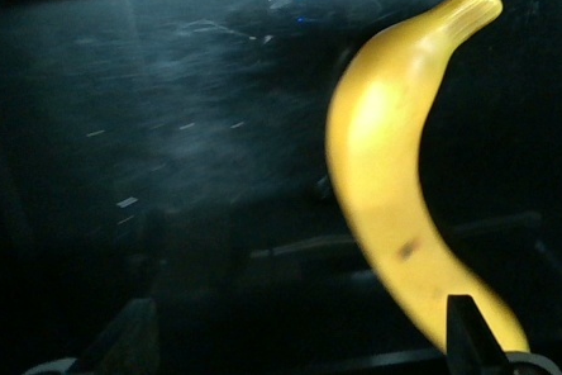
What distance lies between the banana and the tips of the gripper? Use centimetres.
~8.6 cm
